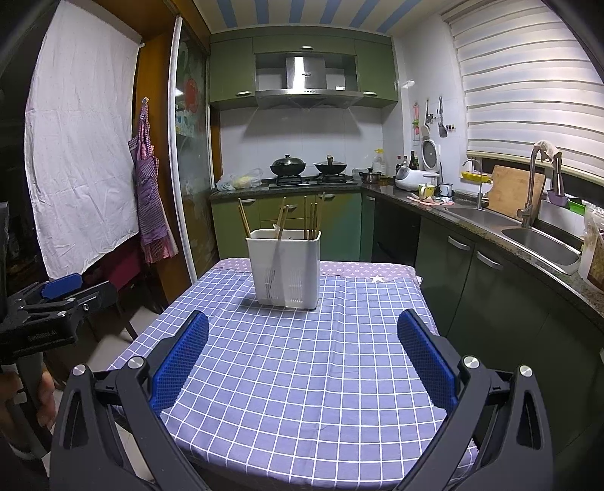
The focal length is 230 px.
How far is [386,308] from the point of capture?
47.3 cm

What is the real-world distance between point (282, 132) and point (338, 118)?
612mm

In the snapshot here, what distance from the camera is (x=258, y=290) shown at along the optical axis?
500 mm

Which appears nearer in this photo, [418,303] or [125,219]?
[418,303]

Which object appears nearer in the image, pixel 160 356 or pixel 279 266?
pixel 160 356

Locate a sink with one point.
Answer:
(536, 242)

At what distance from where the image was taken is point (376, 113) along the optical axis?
7.090 ft

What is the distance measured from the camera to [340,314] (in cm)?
46.7

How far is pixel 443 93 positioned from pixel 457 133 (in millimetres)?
378

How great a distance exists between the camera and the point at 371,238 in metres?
1.80

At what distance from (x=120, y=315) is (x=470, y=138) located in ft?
8.74

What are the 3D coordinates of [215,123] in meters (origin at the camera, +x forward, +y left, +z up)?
(1.927, 0.829, 1.227)

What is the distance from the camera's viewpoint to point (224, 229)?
6.322ft

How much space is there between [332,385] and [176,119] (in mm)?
1578

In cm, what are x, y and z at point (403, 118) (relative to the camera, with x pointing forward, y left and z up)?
(177.8, -97.1, 122.6)

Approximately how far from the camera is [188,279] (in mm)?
1474

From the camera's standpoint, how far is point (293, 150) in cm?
224.1
